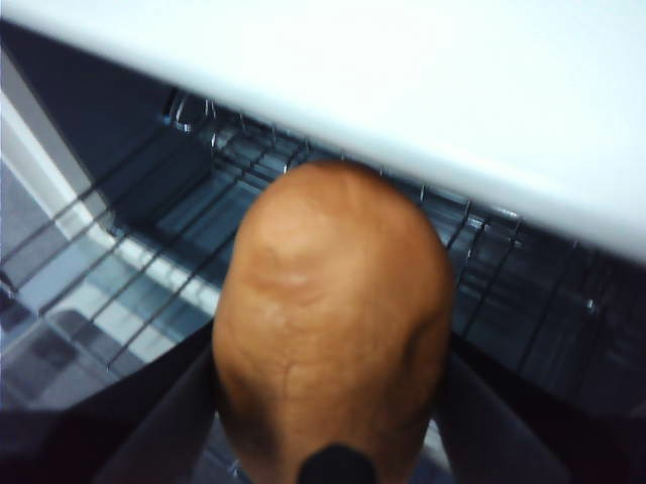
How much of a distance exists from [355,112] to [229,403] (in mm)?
65

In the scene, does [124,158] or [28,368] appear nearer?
[124,158]

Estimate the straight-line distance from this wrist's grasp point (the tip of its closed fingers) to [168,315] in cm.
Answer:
13.9

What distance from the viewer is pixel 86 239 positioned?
275mm

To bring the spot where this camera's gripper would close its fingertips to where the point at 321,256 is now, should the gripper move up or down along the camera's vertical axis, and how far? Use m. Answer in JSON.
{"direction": "up", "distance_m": 0.023}

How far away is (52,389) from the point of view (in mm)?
271

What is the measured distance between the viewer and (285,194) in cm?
8.8

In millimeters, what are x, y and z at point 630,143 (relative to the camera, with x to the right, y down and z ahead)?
(41, -13, 63)

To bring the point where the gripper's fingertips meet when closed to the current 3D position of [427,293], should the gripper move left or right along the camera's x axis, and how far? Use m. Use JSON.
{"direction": "right", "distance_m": 0.019}

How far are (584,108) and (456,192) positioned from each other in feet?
0.07

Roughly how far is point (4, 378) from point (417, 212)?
0.30 meters

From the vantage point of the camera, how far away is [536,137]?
0.218 feet

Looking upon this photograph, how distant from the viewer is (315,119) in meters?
0.08

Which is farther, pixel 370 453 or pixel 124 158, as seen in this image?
pixel 124 158

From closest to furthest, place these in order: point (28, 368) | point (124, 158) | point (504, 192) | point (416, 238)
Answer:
point (504, 192) < point (416, 238) < point (124, 158) < point (28, 368)

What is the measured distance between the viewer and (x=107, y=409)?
7.9 centimetres

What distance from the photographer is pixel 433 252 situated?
3.62 inches

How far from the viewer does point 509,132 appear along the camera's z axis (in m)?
0.07

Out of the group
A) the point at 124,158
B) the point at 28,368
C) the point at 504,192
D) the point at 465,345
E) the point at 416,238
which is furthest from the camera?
the point at 28,368

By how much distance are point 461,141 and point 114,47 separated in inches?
3.06

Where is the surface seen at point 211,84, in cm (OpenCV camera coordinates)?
(-2.3, -3.0, 8.8)

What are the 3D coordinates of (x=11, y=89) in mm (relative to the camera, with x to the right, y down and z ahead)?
(-137, -65, 195)

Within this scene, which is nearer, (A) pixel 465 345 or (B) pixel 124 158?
(A) pixel 465 345

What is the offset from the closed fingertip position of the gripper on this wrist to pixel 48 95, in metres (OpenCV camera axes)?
(-0.128, -0.092, 0.074)

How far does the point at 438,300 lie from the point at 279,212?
0.04 metres

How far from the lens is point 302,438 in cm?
8.6

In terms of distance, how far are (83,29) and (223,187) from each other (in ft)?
0.68
